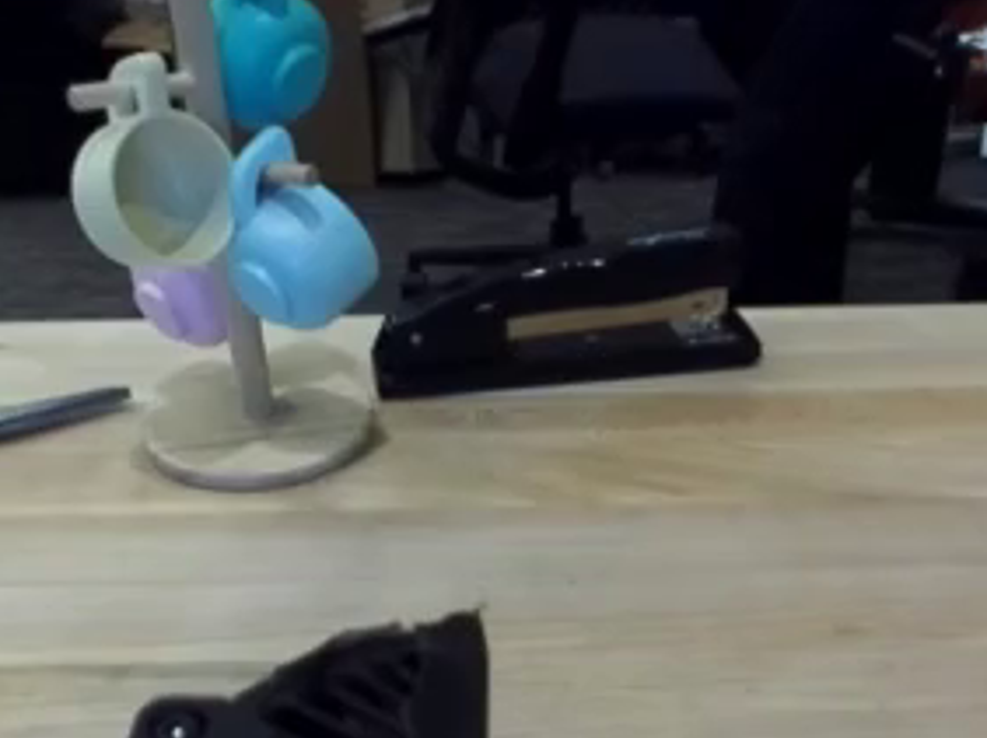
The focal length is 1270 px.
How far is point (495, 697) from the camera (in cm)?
42.4
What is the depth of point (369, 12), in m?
2.644
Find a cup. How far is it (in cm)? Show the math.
Pixel: (302, 257)
Edges: (231, 175), (342, 311)
Span in the image = sqrt((342 - 231)**2 + (311 - 175)**2) = 176 px
Physical span ~ 6.3 cm
Depth = focal length * physical span / span in the image = 1270 * 6.3 / 176 = 45.5 cm
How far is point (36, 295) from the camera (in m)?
2.588
